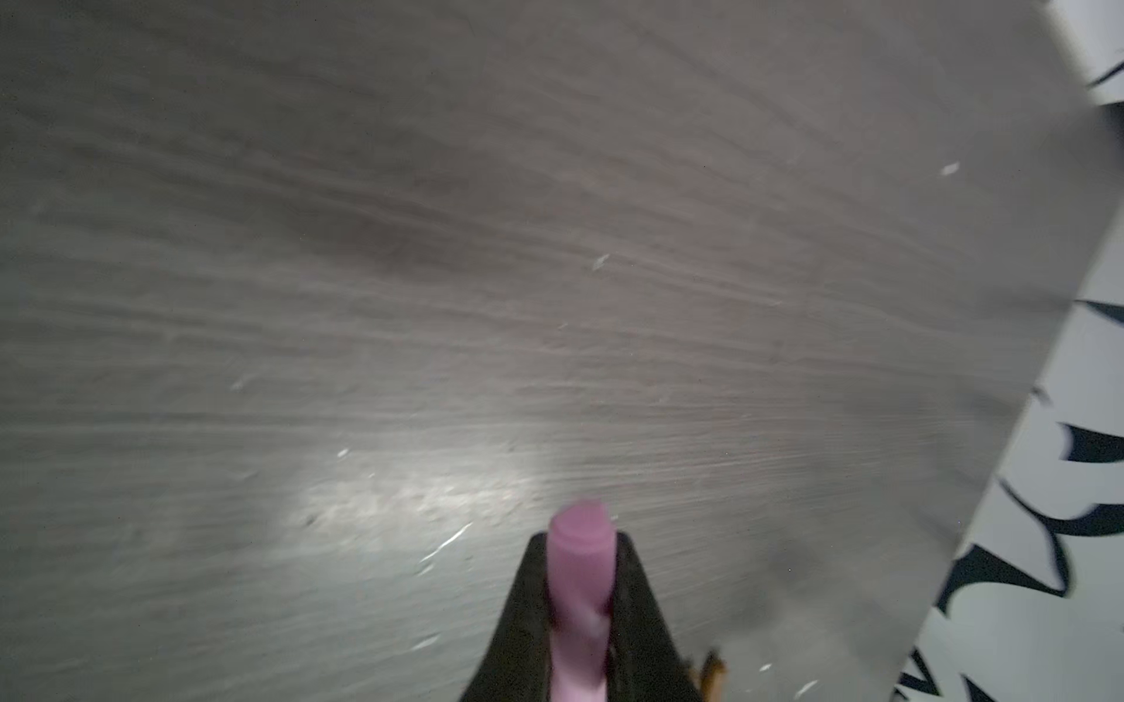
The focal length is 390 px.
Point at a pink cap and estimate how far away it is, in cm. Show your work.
Location: (579, 534)
Edge pixels: (550, 600), (610, 600)
Apparent size = 610 − 550 = 60 px
Real size ≈ 1.1 cm
Distance from the camera = focal length × real size / apparent size = 390 × 1.1 / 60 = 7.2 cm
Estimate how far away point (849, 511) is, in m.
0.33
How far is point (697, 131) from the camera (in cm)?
16.5
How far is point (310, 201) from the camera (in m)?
0.11
